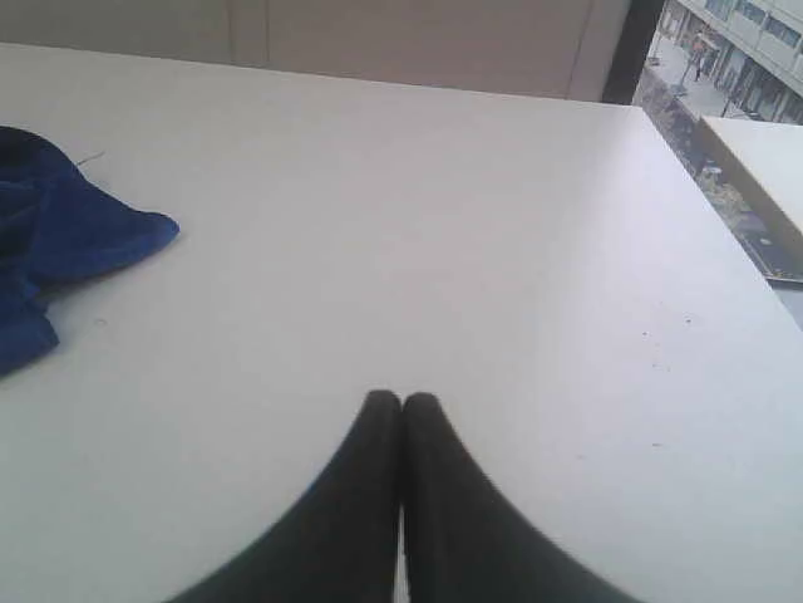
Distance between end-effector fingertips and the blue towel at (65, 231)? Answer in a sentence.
The distance separating the blue towel at (65, 231) from the fingertips is 0.354 metres.
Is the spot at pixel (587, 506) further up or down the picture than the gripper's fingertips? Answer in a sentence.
The spot at pixel (587, 506) is further down in the picture.
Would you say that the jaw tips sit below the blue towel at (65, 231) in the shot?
Yes.
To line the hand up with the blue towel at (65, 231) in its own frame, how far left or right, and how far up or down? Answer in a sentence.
The alignment correction needed for the blue towel at (65, 231) in the gripper's own frame is 0.209 metres left and 0.042 metres down.
